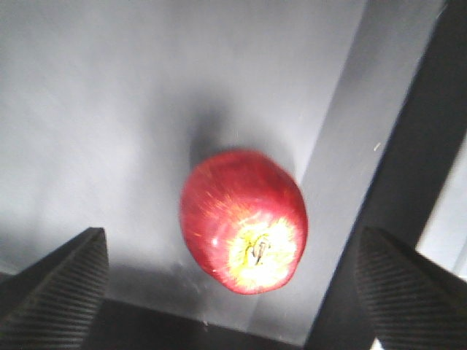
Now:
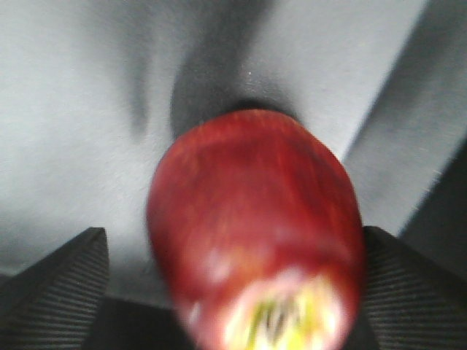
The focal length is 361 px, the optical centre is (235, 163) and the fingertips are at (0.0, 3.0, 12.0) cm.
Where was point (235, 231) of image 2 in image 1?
[233, 199]
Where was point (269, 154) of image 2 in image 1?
[250, 164]
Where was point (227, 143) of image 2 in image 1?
[226, 163]
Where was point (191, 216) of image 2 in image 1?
[208, 196]
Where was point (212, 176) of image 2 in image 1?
[219, 177]
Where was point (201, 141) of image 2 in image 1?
[211, 164]
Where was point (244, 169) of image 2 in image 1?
[236, 172]
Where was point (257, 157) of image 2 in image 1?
[243, 166]
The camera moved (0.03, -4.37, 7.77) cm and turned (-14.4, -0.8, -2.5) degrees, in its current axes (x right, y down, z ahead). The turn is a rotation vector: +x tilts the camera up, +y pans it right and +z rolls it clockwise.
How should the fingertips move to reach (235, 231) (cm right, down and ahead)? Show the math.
Match in image 1: (233, 199)
Lens distortion: small
With the camera's turn undone = (233, 199) rotated by (14.4, 0.8, 2.5) degrees = (238, 108)
Disparity in y = 108 − 231 = -123 px
Pixels from centre = 108 − 163 = -55 px
Depth = (focal length × move down − pixels from centre × move ahead) ÷ disparity = (361 × (-4.37) − (-55) × 7.77) ÷ (-123) = (-1577.57 − (-427.35)) ÷ (-123) = -1150.22 ÷ (-123) = 9.4 cm
Right of the camera = (x − centre x) × depth ÷ focal length = (235 − 235) × 9.4 ÷ 361 = 0.0 cm
Down from the camera = (y − centre y) × depth ÷ focal length = (231 − 163) × 9.4 ÷ 361 = 1.8 cm
From the fingertips = (right, down, depth) − fingertips = (0.0, 1.8, 9.4) − (0.0, 3.0, 12.0) = (0.0, -1.2, -2.6) cm
Between the fingers? no
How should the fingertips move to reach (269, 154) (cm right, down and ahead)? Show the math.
Match in image 1: (250, 164)
Lens distortion: small
With the camera's turn undone = (250, 164) rotated by (14.4, 0.8, 2.5) degrees = (258, 72)
Disparity in y = 72 − 154 = -82 px
Pixels from centre = 72 − 163 = -91 px
Depth = (focal length × move down − pixels from centre × move ahead) ÷ disparity = (361 × (-4.37) − (-91) × 7.77) ÷ (-82) = (-1577.57 − (-707.07)) ÷ (-82) = -870.5 ÷ (-82) = 10.6 cm
Right of the camera = (x − centre x) × depth ÷ focal length = (269 − 235) × 10.6 ÷ 361 = 1.0 cm
Down from the camera = (y − centre y) × depth ÷ focal length = (154 − 163) × 10.6 ÷ 361 = -0.3 cm
From the fingertips = (right, down, depth) − fingertips = (1.0, -0.3, 10.6) − (0.0, 3.0, 12.0) = (1.0, -3.3, -1.4) cm
Between the fingers? no
